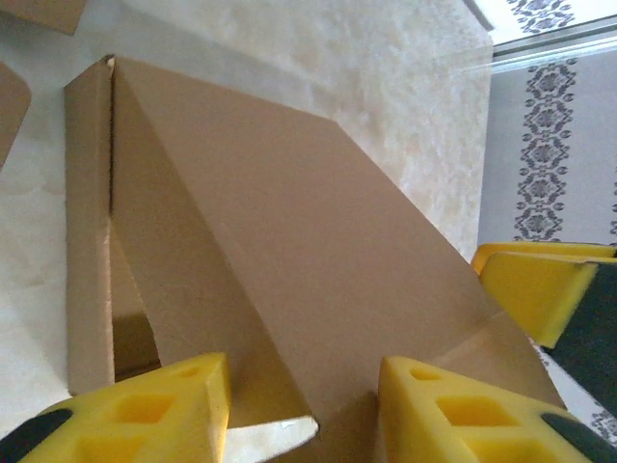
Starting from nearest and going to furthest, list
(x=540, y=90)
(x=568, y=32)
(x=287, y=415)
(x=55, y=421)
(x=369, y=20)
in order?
(x=55, y=421) < (x=287, y=415) < (x=369, y=20) < (x=568, y=32) < (x=540, y=90)

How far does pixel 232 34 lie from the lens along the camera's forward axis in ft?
0.810

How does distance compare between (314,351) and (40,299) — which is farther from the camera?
(40,299)

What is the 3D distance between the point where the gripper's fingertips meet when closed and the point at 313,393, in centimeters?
0.7

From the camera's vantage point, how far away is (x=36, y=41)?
0.170 metres

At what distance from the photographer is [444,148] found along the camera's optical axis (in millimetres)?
508

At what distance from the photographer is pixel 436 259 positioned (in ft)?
0.557

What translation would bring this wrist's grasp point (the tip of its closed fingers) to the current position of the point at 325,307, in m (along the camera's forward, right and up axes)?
(0.018, 0.006, 0.013)

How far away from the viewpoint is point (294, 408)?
8.7 centimetres

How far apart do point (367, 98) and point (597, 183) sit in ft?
1.511

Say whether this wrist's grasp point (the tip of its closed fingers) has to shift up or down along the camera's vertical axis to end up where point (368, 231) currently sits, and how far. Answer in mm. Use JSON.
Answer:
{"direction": "up", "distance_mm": 36}

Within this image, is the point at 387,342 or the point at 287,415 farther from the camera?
the point at 387,342

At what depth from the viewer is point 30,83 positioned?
169mm

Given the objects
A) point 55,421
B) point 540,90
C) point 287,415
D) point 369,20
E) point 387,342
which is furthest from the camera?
point 540,90

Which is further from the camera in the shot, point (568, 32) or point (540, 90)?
point (540, 90)

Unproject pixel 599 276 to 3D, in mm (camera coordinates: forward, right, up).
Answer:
(124, 98, -14)

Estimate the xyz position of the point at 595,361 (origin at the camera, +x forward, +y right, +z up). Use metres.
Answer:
(0.126, 0.098, -0.042)

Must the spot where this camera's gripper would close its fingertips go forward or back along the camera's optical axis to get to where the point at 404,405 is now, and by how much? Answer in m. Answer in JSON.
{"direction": "back", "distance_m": 0.021}

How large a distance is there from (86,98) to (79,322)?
0.101m

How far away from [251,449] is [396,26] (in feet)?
1.376

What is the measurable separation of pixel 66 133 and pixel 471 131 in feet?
1.823

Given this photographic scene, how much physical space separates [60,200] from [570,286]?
0.218m

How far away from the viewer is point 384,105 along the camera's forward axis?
388 millimetres

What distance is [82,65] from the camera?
18.4cm

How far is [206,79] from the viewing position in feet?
0.772

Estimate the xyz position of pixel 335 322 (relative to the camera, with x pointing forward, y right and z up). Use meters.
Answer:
(0.108, 0.010, -0.025)

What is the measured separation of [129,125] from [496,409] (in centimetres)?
14.6
